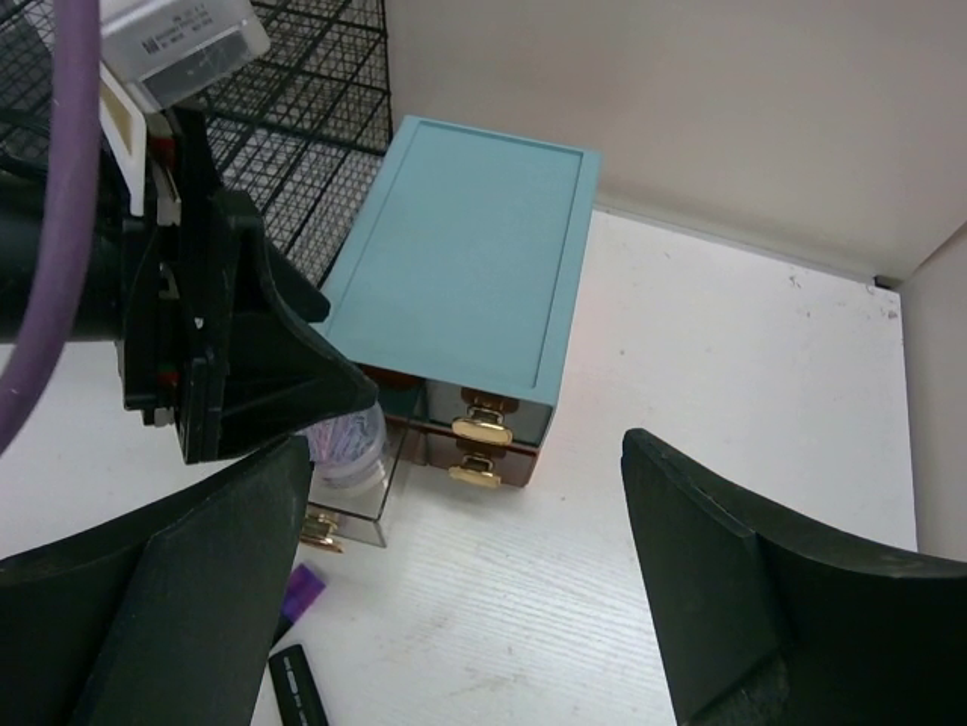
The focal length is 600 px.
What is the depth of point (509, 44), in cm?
53.7
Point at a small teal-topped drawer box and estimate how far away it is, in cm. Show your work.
Location: (467, 257)
Edge pixels: (340, 255), (574, 301)
Apparent size = sqrt((574 - 340)^2 + (301 - 255)^2) = 238 px
True size ≈ 16.0 cm
Depth = focal length * true size / apparent size = 600 * 16.0 / 238 = 40.3 cm
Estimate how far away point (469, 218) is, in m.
0.427
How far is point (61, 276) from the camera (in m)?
0.116
